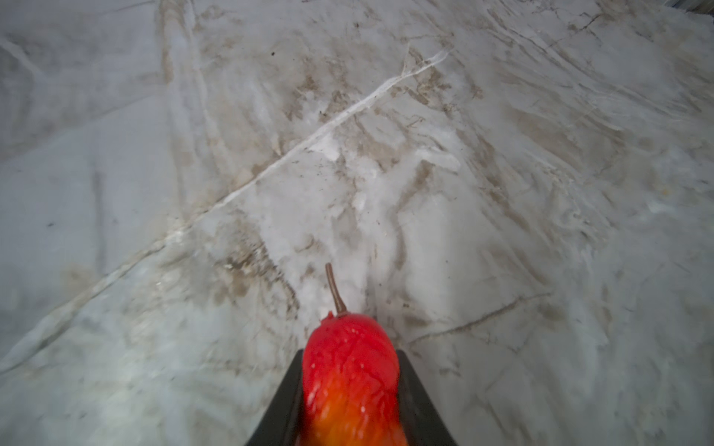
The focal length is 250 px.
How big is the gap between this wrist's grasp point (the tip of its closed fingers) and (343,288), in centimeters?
3.6

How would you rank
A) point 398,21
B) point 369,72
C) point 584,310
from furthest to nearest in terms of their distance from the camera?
point 398,21, point 369,72, point 584,310

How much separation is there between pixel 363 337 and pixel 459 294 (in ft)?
0.259

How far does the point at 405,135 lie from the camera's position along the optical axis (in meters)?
0.166

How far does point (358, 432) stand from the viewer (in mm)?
61

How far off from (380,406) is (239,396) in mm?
71

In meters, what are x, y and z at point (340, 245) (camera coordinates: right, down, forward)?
(-0.006, 0.014, 0.133)

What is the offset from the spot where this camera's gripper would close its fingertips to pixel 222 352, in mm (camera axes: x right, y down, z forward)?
(-54, 4, 14)

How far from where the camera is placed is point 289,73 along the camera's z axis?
170mm

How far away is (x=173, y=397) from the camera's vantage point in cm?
10.0

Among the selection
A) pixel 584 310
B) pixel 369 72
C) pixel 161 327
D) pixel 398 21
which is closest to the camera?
pixel 161 327

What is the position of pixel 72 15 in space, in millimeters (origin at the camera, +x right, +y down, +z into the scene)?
(-177, -121, 160)

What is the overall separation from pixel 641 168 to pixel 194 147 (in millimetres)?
310

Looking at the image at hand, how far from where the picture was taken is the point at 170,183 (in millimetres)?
131

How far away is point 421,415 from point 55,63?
0.805ft

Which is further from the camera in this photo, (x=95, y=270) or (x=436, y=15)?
(x=436, y=15)

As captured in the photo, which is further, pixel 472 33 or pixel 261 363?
pixel 472 33

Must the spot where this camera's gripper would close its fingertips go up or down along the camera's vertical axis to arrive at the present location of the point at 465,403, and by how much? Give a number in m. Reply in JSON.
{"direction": "down", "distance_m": 0.029}

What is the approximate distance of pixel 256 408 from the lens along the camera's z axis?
10.3 cm

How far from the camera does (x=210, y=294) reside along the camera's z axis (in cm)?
11.6

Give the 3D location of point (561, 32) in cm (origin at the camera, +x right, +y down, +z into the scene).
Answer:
(19.9, -16.4, 23.7)

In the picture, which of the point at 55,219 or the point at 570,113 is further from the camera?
the point at 570,113

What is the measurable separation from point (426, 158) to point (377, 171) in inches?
1.39

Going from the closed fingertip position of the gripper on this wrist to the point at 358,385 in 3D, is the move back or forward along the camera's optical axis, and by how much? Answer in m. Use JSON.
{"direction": "back", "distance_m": 0.029}

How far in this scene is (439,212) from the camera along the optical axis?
0.149 metres

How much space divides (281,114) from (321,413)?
0.147 m

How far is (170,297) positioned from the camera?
11.3 cm
